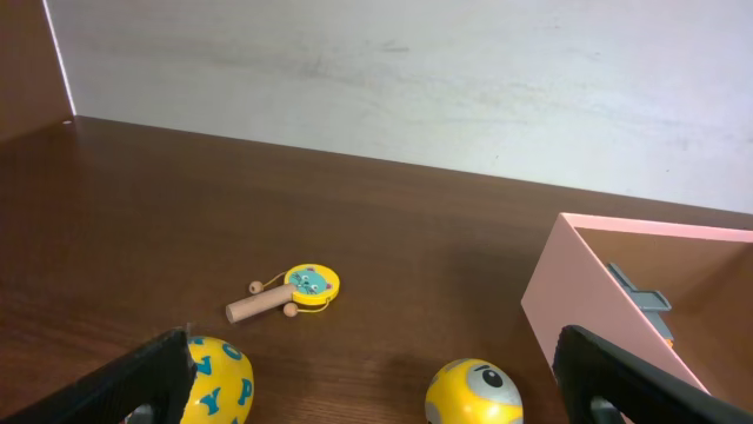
- From the camera's view, which side of the wooden handle, left or right, is nearer to the gripper?
- Right.
- If an object sitting exactly at the photo's centre swapped places with the box seen at (688,260), which way would the box seen at (688,260) move, left or right?
- Left.
- After a vertical cut through the gripper's center, which piece, left or right, should I keep to hold on to the wooden handle?
- Left.
